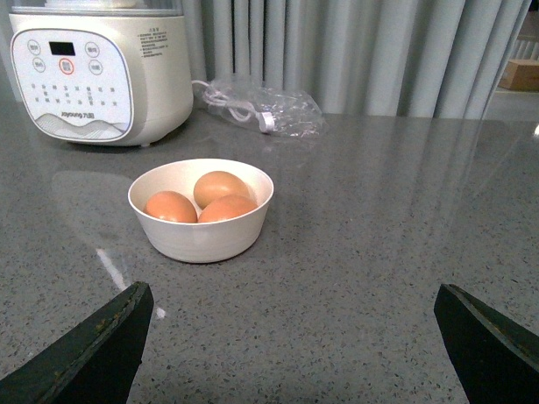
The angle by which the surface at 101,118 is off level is 89°.
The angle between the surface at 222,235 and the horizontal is 76°.
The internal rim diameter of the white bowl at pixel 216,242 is 0.11 metres.
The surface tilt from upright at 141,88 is 2°.
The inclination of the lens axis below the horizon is 29°.
